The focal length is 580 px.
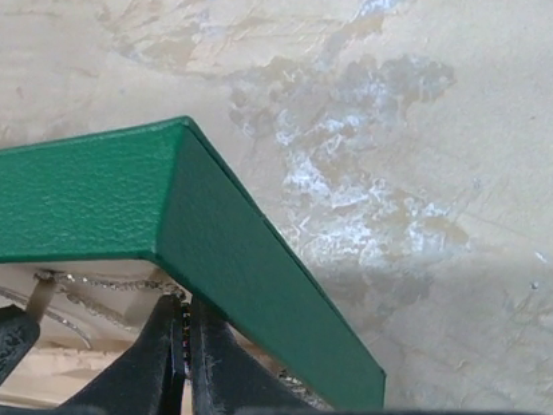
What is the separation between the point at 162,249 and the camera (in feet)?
0.334

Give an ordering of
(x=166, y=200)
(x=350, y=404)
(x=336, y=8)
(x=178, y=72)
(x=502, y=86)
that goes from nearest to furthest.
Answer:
(x=166, y=200)
(x=350, y=404)
(x=502, y=86)
(x=336, y=8)
(x=178, y=72)

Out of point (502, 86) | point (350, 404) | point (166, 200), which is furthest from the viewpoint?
point (502, 86)

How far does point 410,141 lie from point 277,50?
100mm

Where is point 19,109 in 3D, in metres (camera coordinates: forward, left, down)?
(0.437, 0.201, -0.078)

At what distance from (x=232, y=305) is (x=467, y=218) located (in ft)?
0.640

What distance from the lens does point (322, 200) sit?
323 millimetres

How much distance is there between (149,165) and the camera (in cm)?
10.9

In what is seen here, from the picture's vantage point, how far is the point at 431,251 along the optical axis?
29.5cm

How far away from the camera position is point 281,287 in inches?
5.98

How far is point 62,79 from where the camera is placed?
0.424m

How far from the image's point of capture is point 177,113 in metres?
0.375

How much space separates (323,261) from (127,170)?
0.699 feet

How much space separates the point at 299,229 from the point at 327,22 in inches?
4.76

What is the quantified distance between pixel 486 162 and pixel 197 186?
214 mm

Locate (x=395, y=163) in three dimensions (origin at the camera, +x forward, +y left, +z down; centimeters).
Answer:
(31.2, -5.9, -2.2)

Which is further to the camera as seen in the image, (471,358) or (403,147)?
(403,147)

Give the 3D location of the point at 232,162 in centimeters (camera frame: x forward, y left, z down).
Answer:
(35.0, 2.8, -2.6)

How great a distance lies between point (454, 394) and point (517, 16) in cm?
18.4

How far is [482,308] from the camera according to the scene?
280 mm

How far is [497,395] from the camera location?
270mm

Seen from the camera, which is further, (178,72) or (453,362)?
(178,72)

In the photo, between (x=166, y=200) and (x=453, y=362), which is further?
(x=453, y=362)
